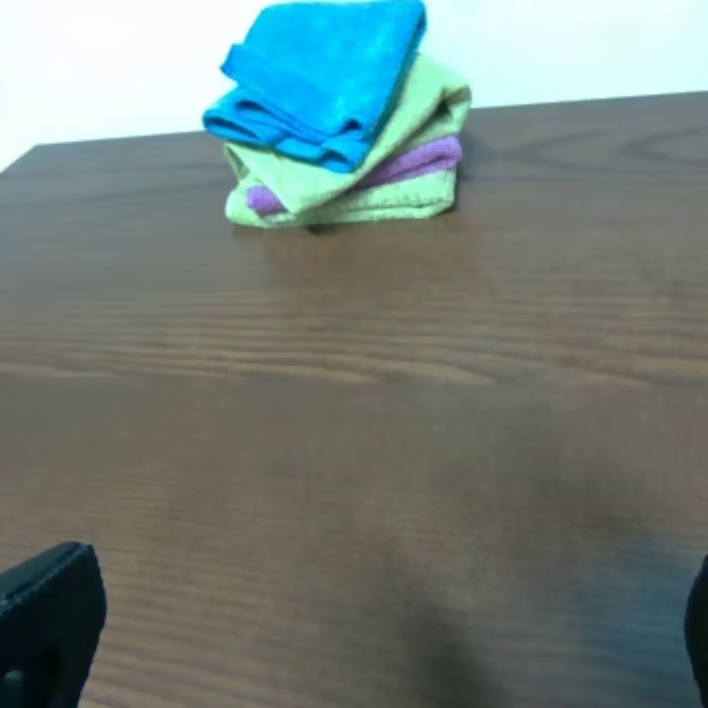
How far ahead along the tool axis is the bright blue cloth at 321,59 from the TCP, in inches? approximately 16.0 inches
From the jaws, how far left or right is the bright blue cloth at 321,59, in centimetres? 4.8 centimetres to the left
